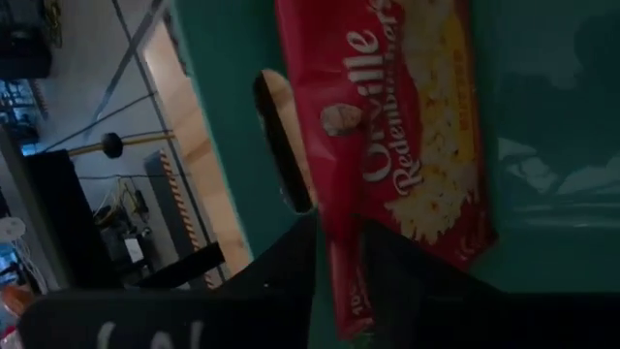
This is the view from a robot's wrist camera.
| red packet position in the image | [407, 126] |
